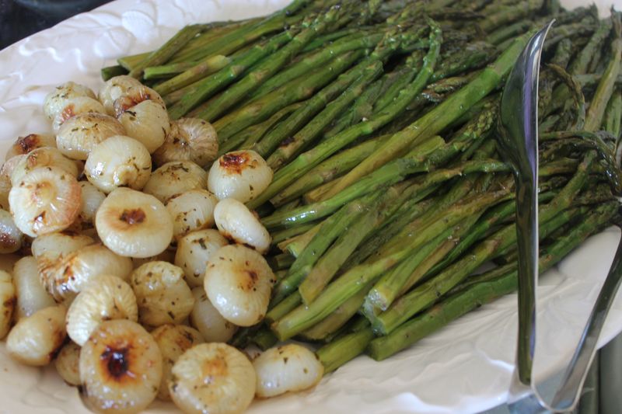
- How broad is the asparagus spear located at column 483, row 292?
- Around 12 mm.
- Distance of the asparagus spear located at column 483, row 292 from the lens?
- Around 523 mm.
